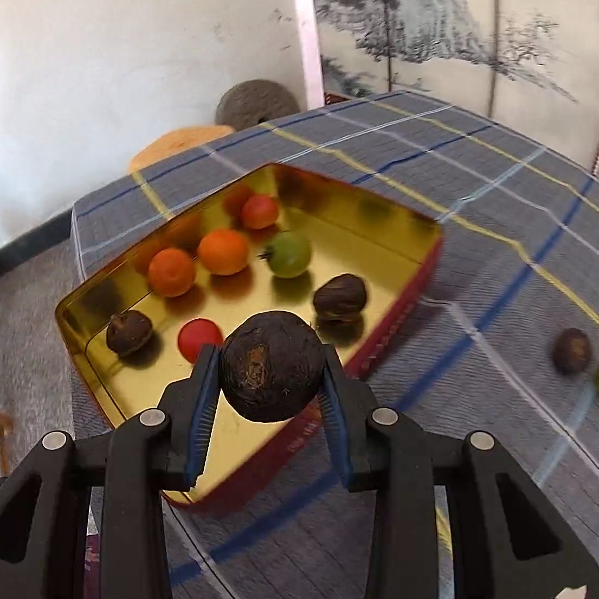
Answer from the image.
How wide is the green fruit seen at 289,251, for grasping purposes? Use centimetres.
3.5
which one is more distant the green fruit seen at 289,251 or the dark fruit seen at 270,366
green fruit
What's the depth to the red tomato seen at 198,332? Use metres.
0.202
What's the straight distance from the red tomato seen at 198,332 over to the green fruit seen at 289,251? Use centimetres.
8.7
